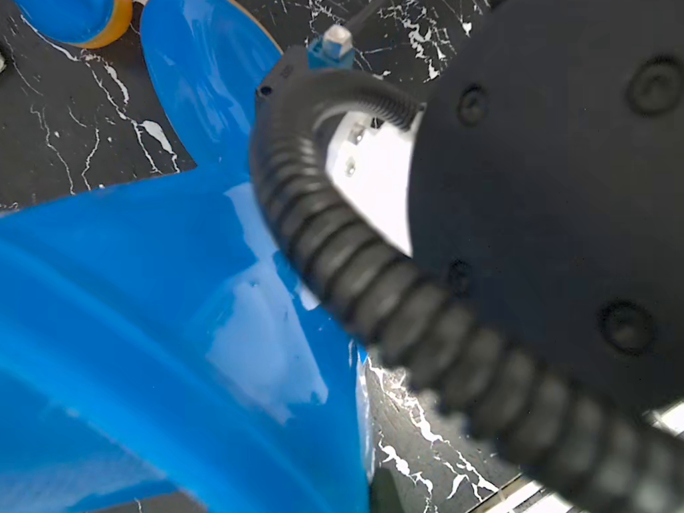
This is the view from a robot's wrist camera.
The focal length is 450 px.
So how far is the surface at <425, 10> from the surface at <455, 441>?
[a] 300 mm [b] 46 mm [c] 86 mm [d] 160 mm

a

Work out how far the surface at <399, 22> is from the surface at <20, 66>.
[a] 259 mm [b] 543 mm [c] 2376 mm [d] 1135 mm

a

distance camera the surface at <160, 151>
[a] 1284 mm [b] 317 mm [c] 638 mm [d] 2583 mm

b

Distance, the surface at <381, 53> to the surface at <160, 151>?
[a] 115 mm [b] 166 mm

b

Farther one, the surface at <381, 53> or the surface at <455, 441>?
[a] the surface at <455, 441> [b] the surface at <381, 53>

a

